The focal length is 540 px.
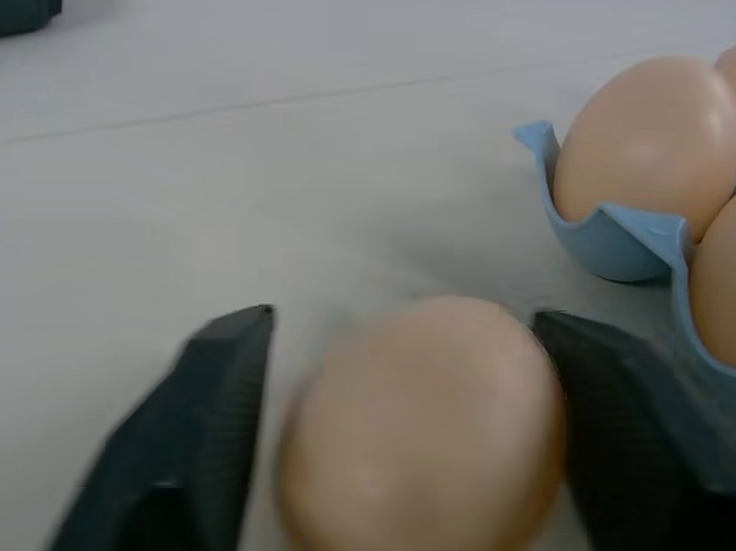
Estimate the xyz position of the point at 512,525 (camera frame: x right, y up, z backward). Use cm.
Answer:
(1.9, -3.3, -7.0)

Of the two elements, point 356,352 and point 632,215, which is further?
point 632,215

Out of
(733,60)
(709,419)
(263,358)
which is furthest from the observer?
(733,60)

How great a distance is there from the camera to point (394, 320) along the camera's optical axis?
0.088 meters

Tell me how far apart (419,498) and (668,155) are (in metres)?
0.098

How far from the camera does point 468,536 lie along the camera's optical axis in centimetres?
6.8

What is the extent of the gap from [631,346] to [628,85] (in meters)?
0.084

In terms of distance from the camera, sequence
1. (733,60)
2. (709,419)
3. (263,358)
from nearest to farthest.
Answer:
(709,419), (263,358), (733,60)

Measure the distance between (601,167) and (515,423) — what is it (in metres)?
0.083

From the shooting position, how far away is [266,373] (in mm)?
89

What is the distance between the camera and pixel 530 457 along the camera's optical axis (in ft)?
0.238

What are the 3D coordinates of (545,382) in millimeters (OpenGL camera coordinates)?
(26, -16, -79)

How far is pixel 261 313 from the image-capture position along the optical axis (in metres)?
0.092

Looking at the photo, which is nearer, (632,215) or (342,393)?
(342,393)

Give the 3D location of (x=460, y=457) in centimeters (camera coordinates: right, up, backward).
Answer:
(1.2, -2.4, -7.0)

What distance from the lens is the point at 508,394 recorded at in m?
0.074

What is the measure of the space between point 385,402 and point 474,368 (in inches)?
0.53

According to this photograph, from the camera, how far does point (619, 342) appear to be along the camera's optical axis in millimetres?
81

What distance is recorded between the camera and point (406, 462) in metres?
0.070

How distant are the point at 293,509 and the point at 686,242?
0.095 metres

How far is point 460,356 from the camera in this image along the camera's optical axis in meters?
0.078

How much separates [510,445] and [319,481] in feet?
0.088

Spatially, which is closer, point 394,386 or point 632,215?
point 394,386
